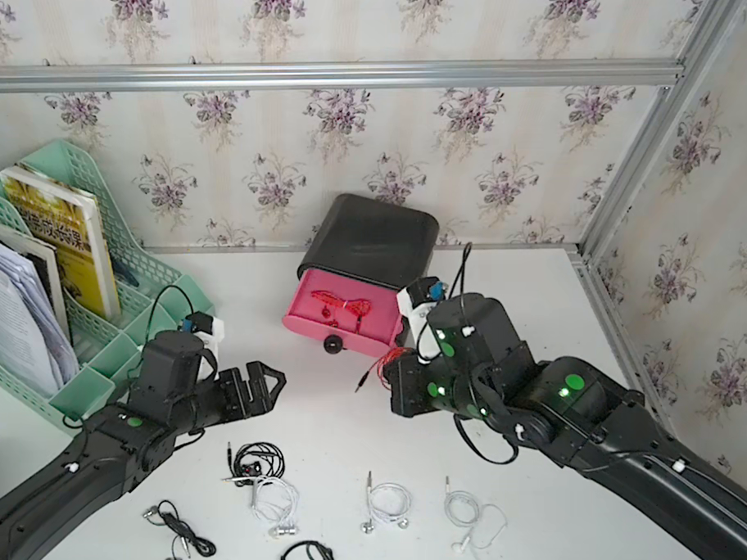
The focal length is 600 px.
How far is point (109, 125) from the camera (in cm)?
105.4
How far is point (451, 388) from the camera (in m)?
0.60
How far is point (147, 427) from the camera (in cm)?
62.0
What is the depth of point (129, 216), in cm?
120.4
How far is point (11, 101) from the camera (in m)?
1.01
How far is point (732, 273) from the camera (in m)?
0.91
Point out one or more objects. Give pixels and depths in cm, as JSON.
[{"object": "green plastic file organizer", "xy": [151, 309], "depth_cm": 102.7}, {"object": "yellow book", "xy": [67, 218], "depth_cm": 93.3}, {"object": "white earphones", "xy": [274, 501], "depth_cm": 89.7}, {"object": "black earphones", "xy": [165, 512], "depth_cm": 88.2}, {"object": "dark thin book", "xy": [40, 255], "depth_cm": 92.9}]
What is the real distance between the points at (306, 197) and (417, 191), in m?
0.22
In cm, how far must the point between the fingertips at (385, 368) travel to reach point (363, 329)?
20.1
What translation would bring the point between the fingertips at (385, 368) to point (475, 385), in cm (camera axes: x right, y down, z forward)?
4.3, -0.9, -22.1
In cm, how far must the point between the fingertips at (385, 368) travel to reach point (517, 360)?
22.6
